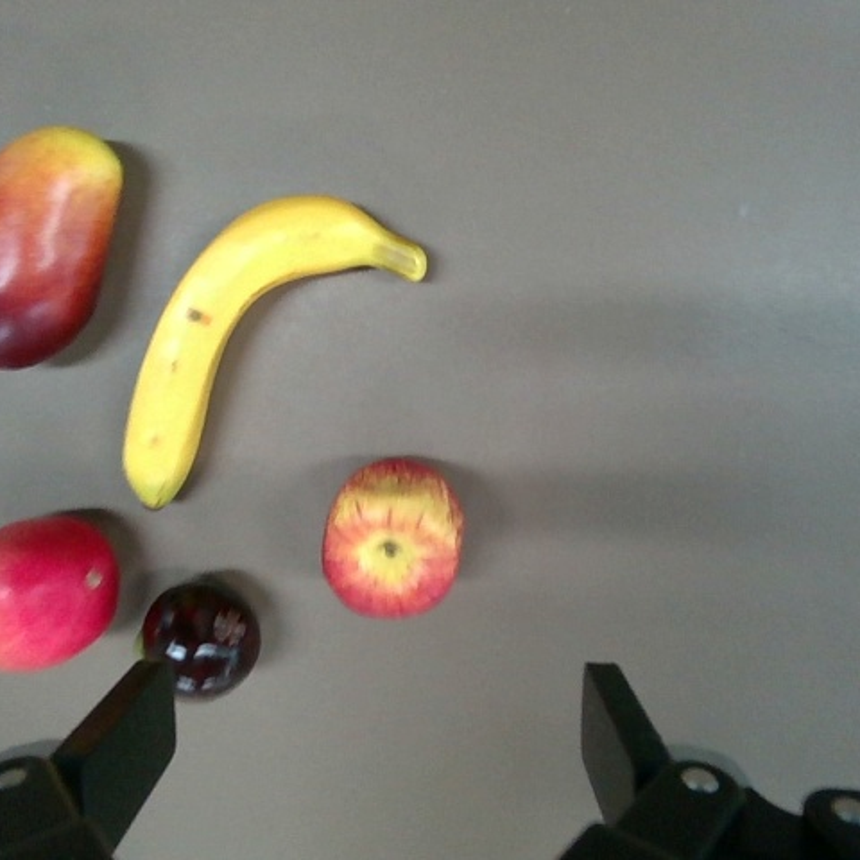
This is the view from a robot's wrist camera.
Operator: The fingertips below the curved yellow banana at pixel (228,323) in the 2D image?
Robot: Yep.
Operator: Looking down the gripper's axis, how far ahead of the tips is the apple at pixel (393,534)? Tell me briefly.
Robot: About 149 millimeters, forward only.
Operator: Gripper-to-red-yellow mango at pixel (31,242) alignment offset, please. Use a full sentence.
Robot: Move 163 millimeters to the left and 136 millimeters up to align with the red-yellow mango at pixel (31,242).
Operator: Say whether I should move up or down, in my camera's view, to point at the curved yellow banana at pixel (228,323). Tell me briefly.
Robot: The answer is up.
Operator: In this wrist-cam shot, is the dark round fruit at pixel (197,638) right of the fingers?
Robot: Nope.
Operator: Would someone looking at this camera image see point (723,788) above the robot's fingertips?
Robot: Nope.
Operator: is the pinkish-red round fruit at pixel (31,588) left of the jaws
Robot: Yep.
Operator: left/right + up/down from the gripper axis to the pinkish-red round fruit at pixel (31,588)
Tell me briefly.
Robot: You'd move 174 millimeters to the left and 23 millimeters down.
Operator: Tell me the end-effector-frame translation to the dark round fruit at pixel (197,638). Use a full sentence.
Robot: You'd move 100 millimeters to the left, 52 millimeters down and 172 millimeters forward.
